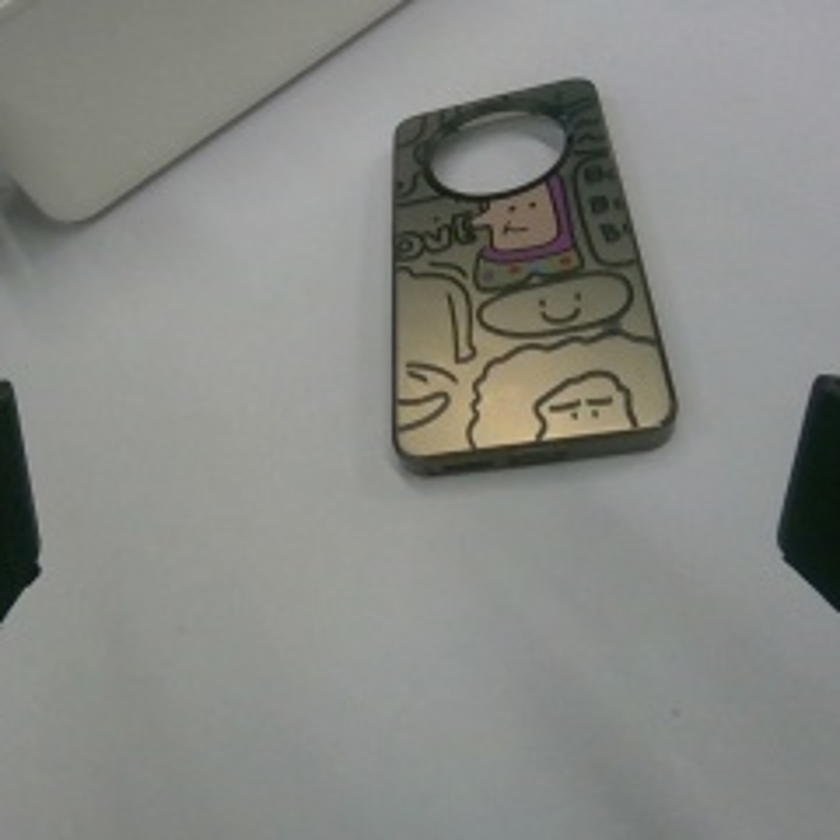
Report the depth value at the case. Answer in centimeters. Roughly is fine.
Answer:
24
check: width of the case < 10 cm? True or false?
Answer:
true
